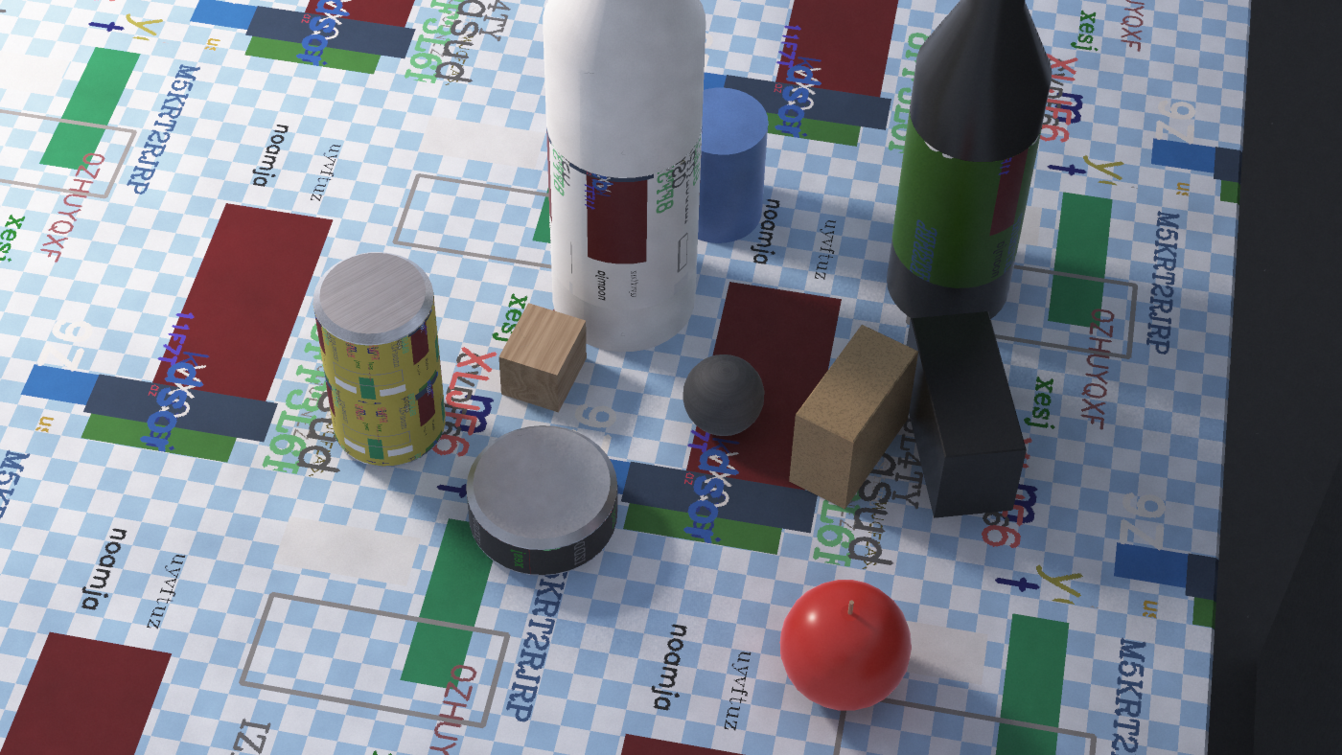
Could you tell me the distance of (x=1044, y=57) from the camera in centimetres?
131.4

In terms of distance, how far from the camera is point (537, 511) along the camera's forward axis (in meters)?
1.322

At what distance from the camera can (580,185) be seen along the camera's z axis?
132.9cm

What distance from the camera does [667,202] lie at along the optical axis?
1.342 m

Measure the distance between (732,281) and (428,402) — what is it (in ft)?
0.742

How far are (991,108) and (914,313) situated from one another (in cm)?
18.6

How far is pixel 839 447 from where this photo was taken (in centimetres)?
132.7

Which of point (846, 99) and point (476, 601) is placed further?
point (846, 99)

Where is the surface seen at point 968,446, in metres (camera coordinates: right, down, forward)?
(0.166, 0.038, 1.322)

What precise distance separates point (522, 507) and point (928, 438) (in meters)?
0.236

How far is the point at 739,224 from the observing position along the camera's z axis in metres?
1.482

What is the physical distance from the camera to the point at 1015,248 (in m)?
1.422

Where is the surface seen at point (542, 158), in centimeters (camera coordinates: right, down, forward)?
(-8.3, -14.1, 153.3)

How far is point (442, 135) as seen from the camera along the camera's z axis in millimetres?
1544

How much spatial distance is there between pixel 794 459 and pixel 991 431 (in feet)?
0.376

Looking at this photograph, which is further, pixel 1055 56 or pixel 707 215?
pixel 1055 56

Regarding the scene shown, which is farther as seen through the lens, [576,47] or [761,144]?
[761,144]
